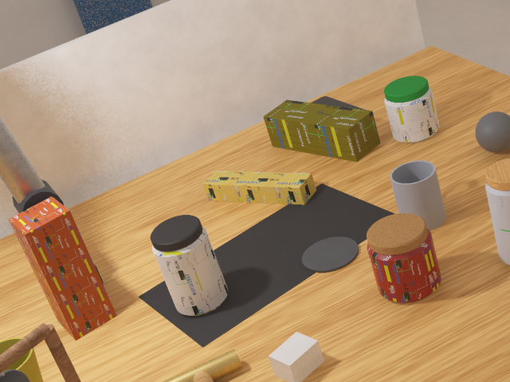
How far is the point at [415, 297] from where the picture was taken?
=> 1.22 m
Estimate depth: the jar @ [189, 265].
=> 1.30 m
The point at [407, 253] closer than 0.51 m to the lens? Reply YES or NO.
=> NO
